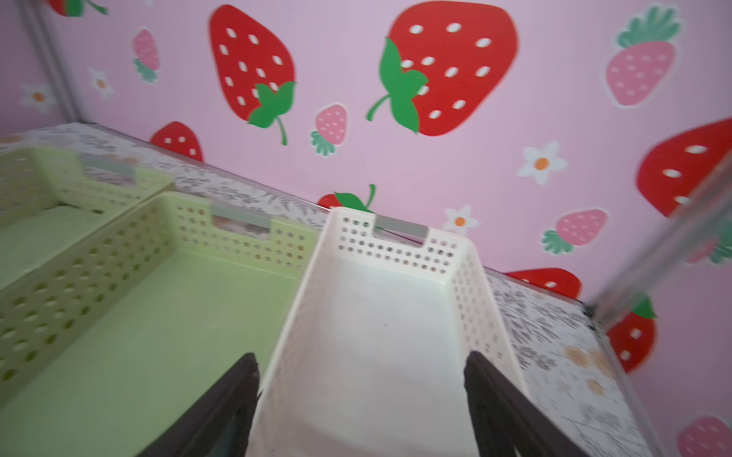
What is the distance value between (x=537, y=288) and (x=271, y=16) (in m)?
0.633

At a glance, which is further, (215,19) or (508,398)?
(215,19)

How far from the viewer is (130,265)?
0.300 metres

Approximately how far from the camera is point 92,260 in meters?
0.258

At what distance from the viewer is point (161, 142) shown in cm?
60.6

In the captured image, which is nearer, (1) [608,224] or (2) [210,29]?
(1) [608,224]

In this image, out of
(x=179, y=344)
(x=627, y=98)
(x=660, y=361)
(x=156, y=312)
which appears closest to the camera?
(x=179, y=344)

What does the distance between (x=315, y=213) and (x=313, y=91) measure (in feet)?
0.669

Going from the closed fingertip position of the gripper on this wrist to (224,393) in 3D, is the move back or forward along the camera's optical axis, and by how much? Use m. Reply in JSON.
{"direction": "back", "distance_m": 0.021}

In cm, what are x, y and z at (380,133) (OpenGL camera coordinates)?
(3.2, 14.4, -44.5)

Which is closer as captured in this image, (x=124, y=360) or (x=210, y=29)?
(x=124, y=360)

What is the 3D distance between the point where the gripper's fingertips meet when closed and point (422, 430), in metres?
0.215

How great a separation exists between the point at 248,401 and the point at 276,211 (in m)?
0.413

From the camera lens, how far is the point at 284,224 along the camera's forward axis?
1.052 ft

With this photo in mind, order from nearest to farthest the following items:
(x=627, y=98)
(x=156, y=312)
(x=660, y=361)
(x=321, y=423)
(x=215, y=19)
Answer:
(x=321, y=423) < (x=156, y=312) < (x=627, y=98) < (x=660, y=361) < (x=215, y=19)

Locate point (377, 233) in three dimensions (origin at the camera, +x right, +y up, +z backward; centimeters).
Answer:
(2.3, -1.7, -39.0)

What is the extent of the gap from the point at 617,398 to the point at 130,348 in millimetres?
555

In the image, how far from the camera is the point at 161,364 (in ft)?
0.819

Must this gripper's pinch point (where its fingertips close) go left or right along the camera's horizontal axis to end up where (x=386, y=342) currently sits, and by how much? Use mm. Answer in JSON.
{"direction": "right", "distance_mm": 31}

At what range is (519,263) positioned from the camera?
0.474 metres

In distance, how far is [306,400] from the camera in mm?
247

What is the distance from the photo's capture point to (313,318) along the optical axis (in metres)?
0.313

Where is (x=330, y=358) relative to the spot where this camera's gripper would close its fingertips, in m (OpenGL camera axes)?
(-0.033, -0.091, -0.188)

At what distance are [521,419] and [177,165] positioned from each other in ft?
2.141

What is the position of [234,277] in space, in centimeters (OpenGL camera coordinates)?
(-17.0, -7.0, -34.3)

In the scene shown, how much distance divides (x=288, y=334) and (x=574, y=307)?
0.472 metres

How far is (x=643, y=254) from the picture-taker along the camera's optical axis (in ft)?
1.295
